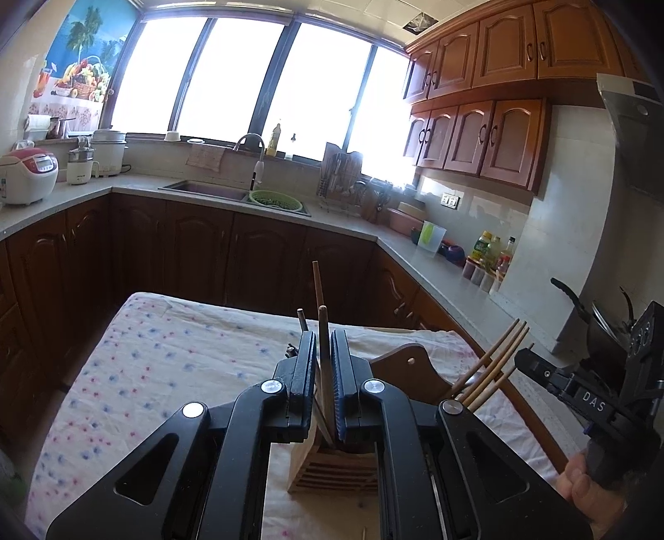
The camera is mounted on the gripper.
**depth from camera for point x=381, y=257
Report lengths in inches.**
46.9 inches

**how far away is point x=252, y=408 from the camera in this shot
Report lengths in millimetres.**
68 millimetres

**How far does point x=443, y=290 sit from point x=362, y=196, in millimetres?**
957 millimetres

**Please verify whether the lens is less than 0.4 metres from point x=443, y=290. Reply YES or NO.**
NO

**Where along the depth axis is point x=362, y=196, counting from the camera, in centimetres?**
156.0 centimetres

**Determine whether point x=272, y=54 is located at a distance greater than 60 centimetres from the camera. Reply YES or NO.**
YES

